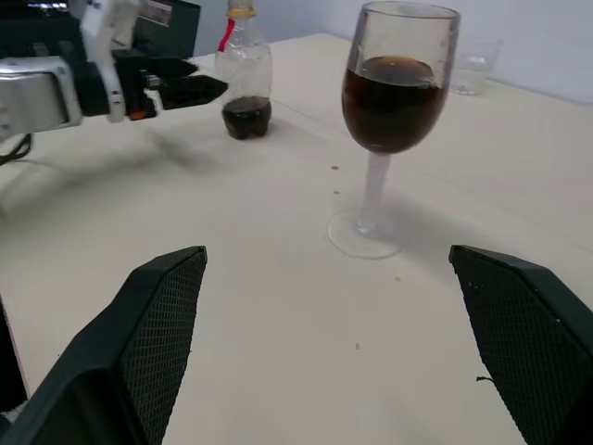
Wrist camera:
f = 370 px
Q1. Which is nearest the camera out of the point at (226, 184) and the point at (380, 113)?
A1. Between the point at (226, 184) and the point at (380, 113), the one more in the foreground is the point at (380, 113).

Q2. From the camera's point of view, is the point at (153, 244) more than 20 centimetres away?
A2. yes

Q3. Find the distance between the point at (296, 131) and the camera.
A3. The point at (296, 131) sits 49.4 centimetres from the camera.

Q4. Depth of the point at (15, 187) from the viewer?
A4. The point at (15, 187) lies at roughly 37.6 centimetres from the camera.

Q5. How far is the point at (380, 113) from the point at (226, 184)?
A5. A string stretched from the point at (380, 113) to the point at (226, 184) would measure 20.7 centimetres.

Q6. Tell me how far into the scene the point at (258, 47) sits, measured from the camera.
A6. The distance between the lens and the point at (258, 47) is 42.2 centimetres.

